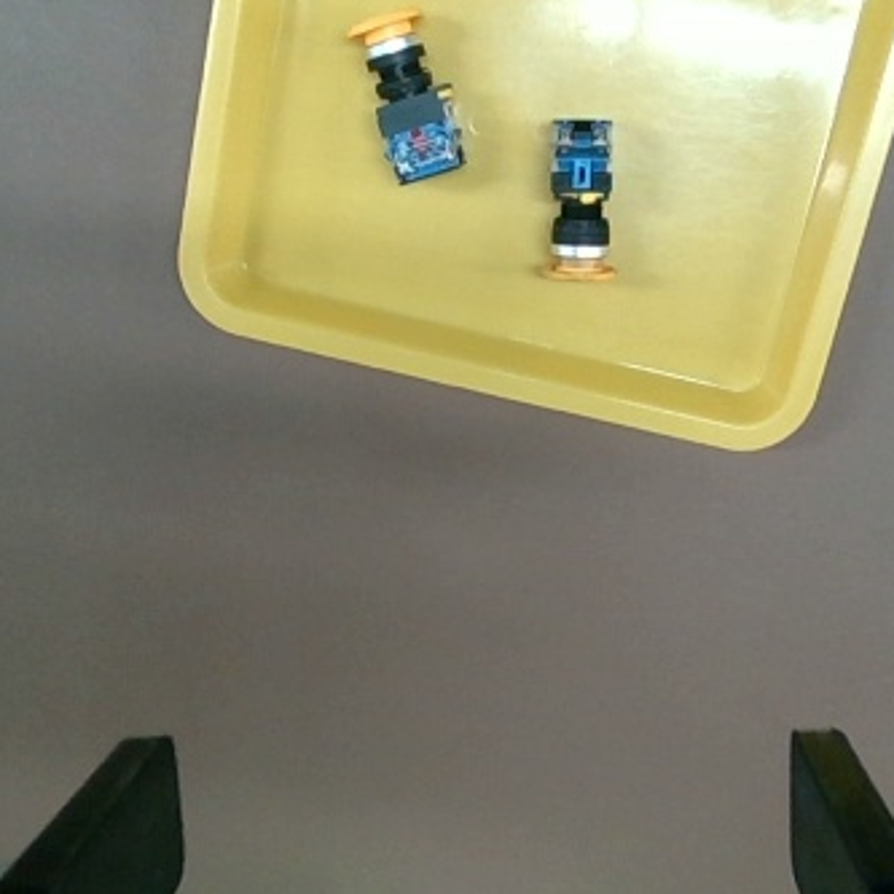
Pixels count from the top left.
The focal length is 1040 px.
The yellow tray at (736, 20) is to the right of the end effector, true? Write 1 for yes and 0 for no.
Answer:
1
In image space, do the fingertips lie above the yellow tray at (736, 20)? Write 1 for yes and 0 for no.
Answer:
0
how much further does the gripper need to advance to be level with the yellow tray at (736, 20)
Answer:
around 37.0 cm
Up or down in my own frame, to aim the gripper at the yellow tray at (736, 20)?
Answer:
up
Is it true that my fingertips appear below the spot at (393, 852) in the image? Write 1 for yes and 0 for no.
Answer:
0
